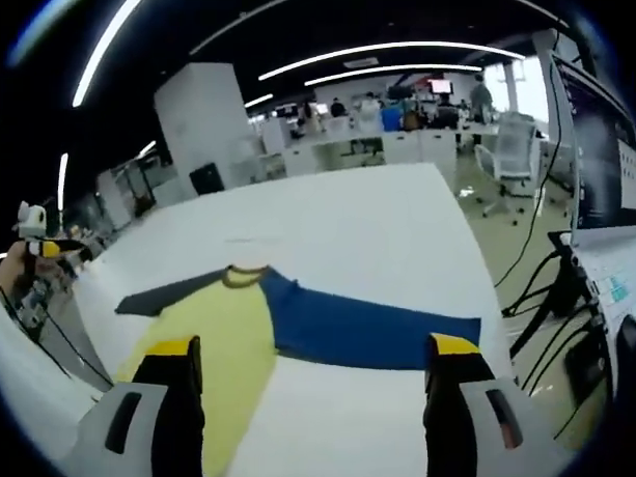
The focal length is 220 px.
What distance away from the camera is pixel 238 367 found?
287 millimetres

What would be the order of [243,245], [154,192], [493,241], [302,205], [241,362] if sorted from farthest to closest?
[154,192] > [493,241] > [302,205] > [243,245] > [241,362]

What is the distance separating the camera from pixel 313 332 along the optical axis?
0.322 metres

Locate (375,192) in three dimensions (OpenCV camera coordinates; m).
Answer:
(0.198, -0.161, 0.737)

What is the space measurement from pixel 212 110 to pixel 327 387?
353.2 centimetres

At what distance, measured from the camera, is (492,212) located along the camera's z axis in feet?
5.486

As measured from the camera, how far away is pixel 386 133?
6.513ft

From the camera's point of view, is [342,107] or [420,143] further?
[342,107]

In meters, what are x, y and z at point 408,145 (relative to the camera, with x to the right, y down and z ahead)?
(0.915, -0.941, 1.957)

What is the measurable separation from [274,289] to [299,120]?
16.562 feet

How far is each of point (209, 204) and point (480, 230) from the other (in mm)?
2078

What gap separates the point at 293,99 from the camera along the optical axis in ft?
17.340

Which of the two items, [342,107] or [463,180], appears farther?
[342,107]

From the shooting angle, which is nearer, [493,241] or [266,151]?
[493,241]

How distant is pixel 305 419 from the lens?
8.02 inches

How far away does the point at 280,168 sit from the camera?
351.2cm

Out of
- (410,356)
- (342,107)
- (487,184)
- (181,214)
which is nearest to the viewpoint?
(410,356)

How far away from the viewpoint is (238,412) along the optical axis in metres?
0.219

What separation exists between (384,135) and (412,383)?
224.2 centimetres

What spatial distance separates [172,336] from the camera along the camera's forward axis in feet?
1.189

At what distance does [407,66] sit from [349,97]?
2.023 m

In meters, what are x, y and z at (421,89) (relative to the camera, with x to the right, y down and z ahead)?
(2.926, -4.181, 4.627)

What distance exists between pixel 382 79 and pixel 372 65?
19.22 inches
